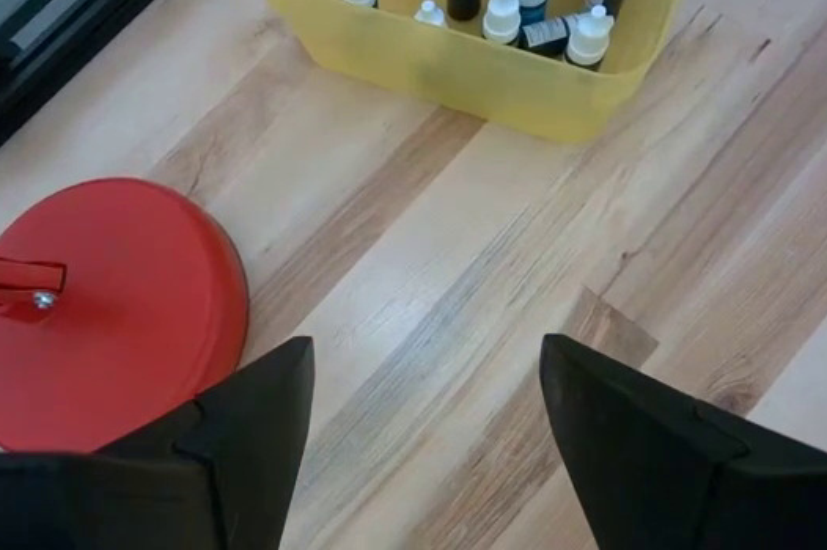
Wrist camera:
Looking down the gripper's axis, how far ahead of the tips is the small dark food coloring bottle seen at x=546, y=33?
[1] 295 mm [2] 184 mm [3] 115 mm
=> 2
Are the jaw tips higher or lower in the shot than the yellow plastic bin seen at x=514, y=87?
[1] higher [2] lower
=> 2
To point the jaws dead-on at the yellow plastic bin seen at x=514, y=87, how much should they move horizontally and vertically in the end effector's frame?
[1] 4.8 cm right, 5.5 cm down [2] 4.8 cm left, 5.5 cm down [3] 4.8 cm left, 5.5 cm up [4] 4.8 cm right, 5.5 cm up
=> 4
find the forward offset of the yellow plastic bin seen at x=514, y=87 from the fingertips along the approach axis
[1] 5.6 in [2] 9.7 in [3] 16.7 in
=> 1
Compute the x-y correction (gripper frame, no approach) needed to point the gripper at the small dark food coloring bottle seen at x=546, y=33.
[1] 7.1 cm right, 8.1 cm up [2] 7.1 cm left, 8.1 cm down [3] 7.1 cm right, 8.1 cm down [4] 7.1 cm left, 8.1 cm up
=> 1
